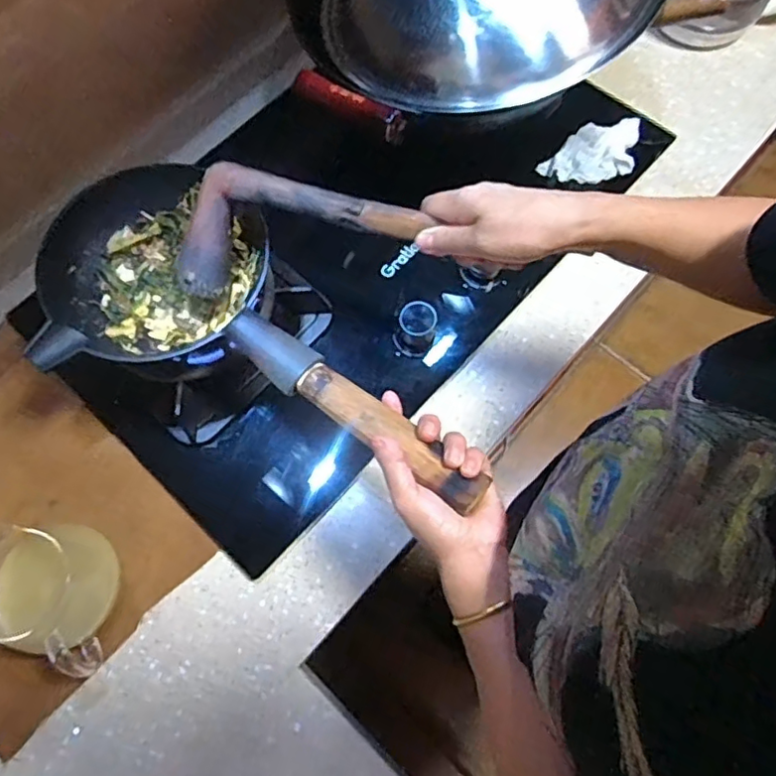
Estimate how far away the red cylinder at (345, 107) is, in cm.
57.2
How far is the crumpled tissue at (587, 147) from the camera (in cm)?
76.0
